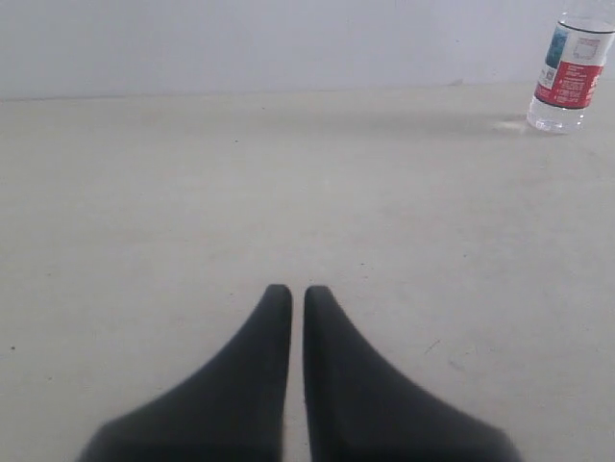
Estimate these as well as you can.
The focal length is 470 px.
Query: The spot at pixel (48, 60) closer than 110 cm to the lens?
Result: yes
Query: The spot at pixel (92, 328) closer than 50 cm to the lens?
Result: yes
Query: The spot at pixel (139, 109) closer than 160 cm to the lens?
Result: yes
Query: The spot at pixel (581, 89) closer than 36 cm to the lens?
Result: no
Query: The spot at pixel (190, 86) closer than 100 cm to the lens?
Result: yes
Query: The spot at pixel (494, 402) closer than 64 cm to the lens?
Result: yes
